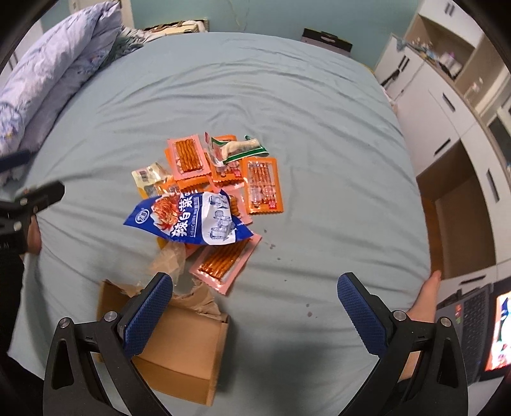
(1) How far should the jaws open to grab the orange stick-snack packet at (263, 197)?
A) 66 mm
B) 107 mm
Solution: A
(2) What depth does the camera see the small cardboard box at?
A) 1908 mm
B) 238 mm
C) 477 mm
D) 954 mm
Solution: B
